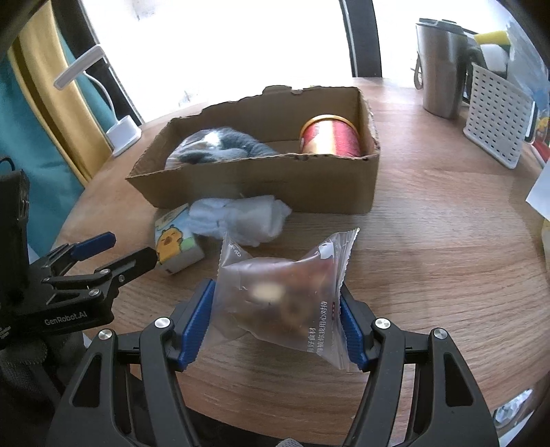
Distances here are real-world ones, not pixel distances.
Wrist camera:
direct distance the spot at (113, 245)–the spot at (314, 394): 9.7 in
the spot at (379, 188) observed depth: 7.3 in
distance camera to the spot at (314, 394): 4.1 in
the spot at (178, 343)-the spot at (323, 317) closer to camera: the spot at (178, 343)
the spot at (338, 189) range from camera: 6.1 in
